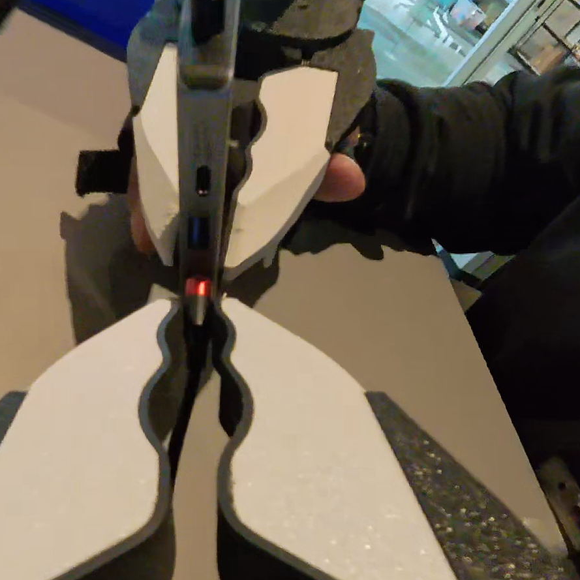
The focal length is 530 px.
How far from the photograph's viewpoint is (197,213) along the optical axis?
0.421 ft

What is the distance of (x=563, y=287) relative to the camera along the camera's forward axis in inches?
15.59

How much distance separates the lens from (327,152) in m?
0.185

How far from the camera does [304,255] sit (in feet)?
1.185

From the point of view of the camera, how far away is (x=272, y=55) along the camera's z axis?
0.717ft

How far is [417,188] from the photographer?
0.447 metres

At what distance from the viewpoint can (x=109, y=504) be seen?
0.068 meters

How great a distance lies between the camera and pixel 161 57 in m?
0.195
